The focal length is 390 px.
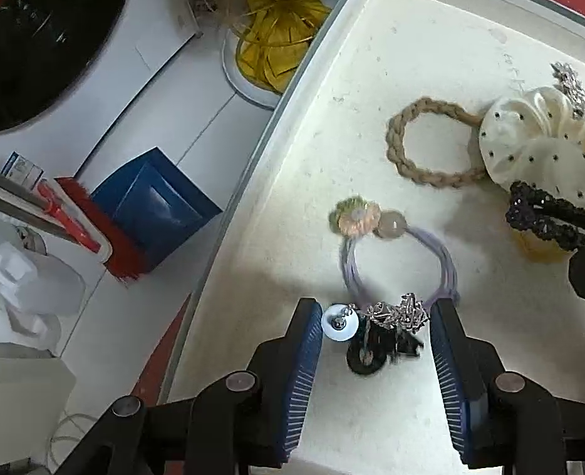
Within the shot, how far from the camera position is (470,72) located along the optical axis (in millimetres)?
193

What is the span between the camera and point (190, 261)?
2.644ft

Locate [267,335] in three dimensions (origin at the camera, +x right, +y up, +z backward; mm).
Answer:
(-13, -46, -178)

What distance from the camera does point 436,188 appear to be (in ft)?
0.590

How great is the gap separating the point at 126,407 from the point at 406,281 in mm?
132

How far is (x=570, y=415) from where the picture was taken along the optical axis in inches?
2.41

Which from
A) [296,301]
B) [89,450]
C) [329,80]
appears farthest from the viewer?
[329,80]

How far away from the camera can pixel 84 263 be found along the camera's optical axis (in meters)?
0.835

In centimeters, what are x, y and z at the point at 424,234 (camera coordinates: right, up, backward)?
(6.1, 0.1, -17.4)

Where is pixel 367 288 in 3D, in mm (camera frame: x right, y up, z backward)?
(34, -23, -173)

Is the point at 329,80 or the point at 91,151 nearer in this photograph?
the point at 329,80

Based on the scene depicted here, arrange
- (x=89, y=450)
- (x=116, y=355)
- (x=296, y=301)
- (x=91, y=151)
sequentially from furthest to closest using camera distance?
(x=91, y=151) → (x=116, y=355) → (x=296, y=301) → (x=89, y=450)

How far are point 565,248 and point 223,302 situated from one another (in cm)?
15.0

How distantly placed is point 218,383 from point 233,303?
9.7 centimetres

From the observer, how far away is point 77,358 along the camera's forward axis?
31.17 inches

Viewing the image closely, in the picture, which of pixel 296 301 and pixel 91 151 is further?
pixel 91 151

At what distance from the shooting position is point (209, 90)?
2.889 feet

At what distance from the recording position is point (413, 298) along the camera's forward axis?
15.5 centimetres

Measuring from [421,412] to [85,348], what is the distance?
33.88 inches

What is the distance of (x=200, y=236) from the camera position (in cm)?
81.5

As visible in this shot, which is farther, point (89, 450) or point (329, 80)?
point (329, 80)

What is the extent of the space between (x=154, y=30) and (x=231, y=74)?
0.723 feet

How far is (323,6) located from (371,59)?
762 mm
